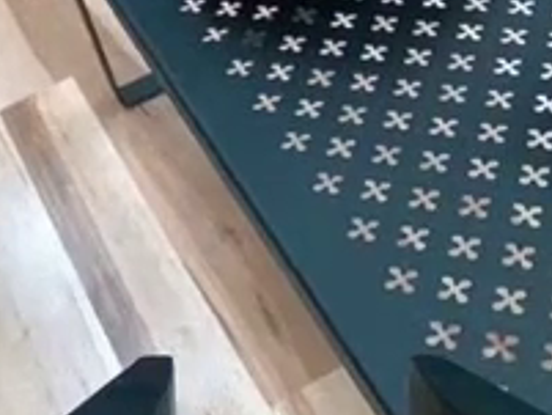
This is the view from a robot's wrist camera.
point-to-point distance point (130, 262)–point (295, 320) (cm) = 8.2
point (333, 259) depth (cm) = 19.9
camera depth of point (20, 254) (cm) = 41.1
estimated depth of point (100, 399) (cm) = 9.0
